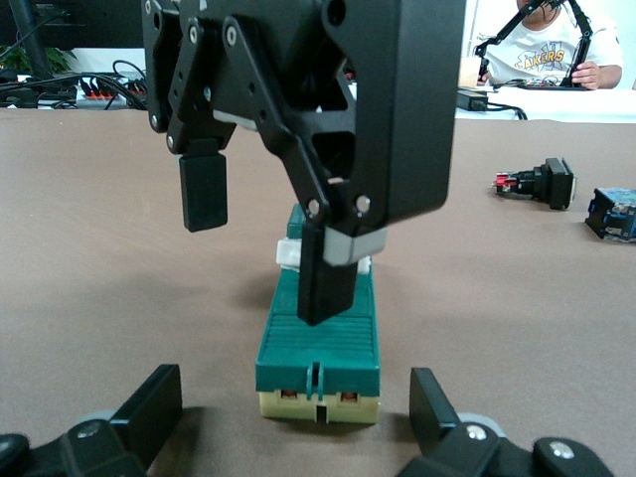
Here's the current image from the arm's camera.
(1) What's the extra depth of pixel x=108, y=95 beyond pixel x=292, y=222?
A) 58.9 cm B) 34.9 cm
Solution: A) 58.9 cm
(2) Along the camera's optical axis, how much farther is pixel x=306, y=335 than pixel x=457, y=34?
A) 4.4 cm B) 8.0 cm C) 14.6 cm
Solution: A) 4.4 cm
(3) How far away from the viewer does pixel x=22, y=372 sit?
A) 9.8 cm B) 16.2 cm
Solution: B) 16.2 cm
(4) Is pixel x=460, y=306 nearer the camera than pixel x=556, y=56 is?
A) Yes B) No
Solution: A) Yes
